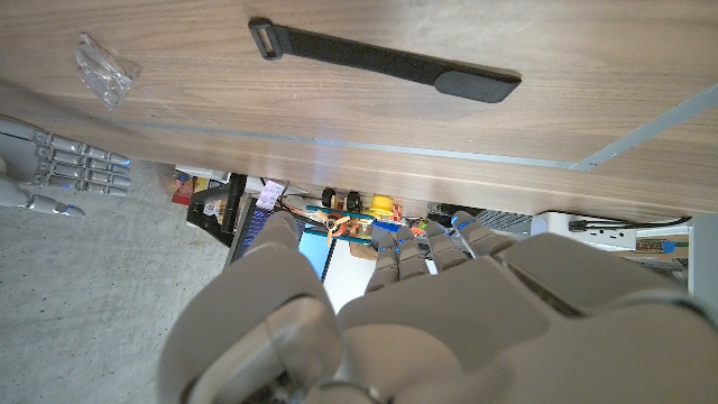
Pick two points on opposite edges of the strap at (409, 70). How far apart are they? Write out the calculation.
Physical size ≈ 20.0 cm
Endpoints: (253, 36), (510, 92)
Apparent size = sqrt((510 - 253)^2 + (92 - 36)^2) = 263 px
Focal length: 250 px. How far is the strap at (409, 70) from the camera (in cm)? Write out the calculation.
Depth = focal length * physical size / apparent size = 250 * 20.0 / 263 = 19.0 cm
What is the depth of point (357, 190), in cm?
61.2
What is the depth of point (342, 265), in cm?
229.2
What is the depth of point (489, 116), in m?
0.23
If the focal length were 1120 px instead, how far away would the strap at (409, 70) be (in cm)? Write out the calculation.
Depth = focal length * physical size / apparent size = 1120 * 20.0 / 263 = 85.2 cm
